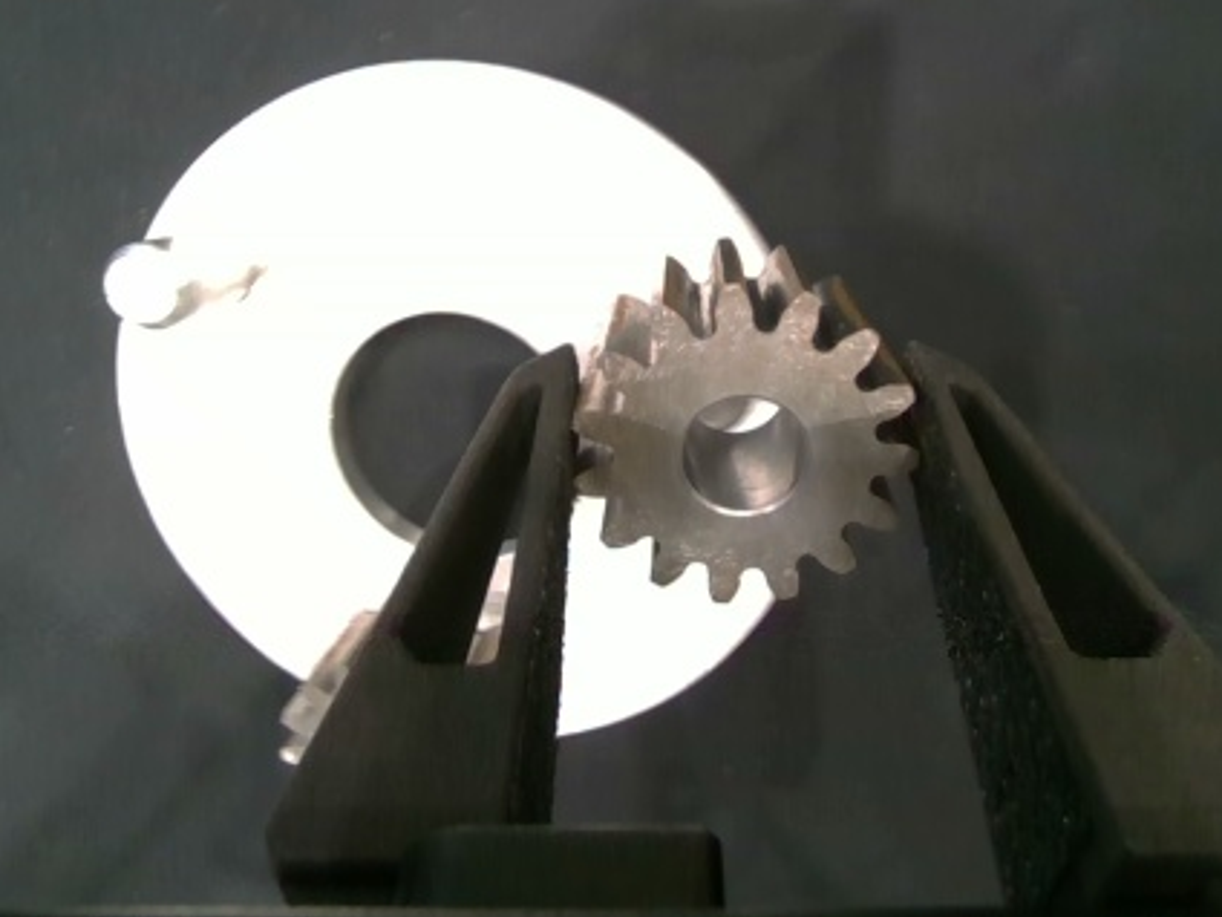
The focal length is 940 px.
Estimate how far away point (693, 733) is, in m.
0.205
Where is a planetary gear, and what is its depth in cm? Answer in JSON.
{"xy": [745, 454], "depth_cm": 11.6}
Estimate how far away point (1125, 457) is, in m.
0.174
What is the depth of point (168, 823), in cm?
23.1
